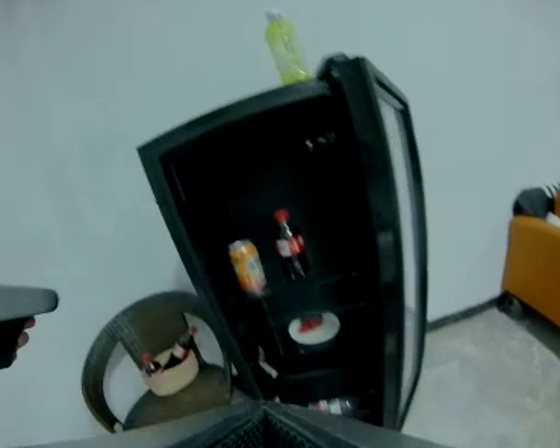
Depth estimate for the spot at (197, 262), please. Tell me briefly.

Around 17.0 inches.

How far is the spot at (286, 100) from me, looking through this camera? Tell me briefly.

Somewhere near 15.0 inches.

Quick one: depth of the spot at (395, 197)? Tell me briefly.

13.7 inches or so.

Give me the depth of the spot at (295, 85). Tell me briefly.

I'd estimate 14.8 inches.

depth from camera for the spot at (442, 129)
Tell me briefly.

Estimated at 31.0 inches.

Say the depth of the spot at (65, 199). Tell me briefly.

That's 29.3 inches.

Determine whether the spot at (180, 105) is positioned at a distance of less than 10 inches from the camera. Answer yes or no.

no

